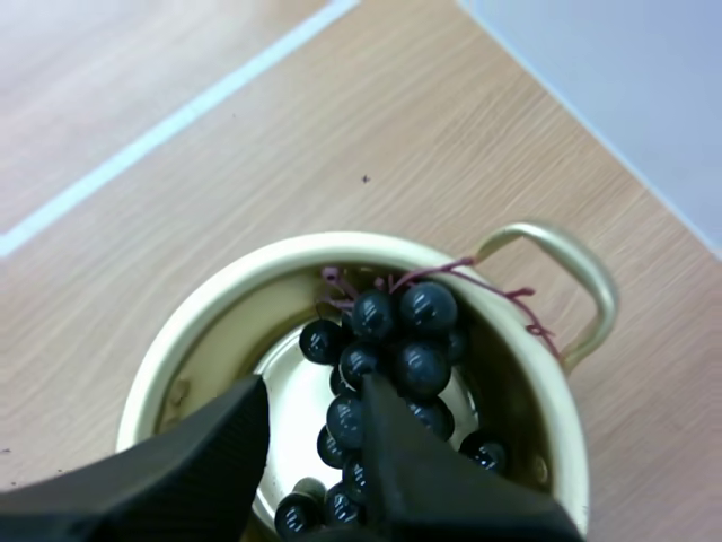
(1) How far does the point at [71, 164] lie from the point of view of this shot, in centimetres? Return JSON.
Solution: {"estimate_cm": 27.1}
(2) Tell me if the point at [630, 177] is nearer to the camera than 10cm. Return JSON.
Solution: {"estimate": false}
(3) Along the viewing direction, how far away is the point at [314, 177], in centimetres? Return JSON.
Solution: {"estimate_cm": 25.5}
